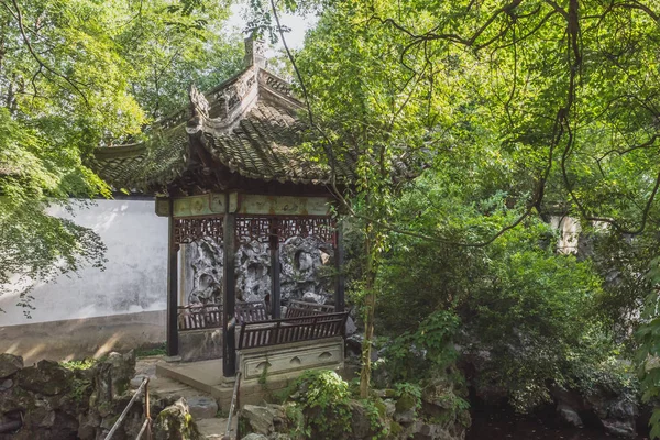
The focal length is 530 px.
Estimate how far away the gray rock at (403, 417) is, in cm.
591.4
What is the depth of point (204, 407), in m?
6.008
